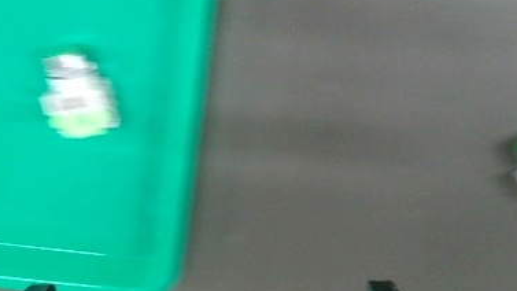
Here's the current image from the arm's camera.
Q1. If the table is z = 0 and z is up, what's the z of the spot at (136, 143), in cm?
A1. 0.0

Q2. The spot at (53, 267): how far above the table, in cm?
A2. 1.6

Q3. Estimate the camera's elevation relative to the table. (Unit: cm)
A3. 37.9

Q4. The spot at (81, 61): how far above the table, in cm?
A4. 1.7

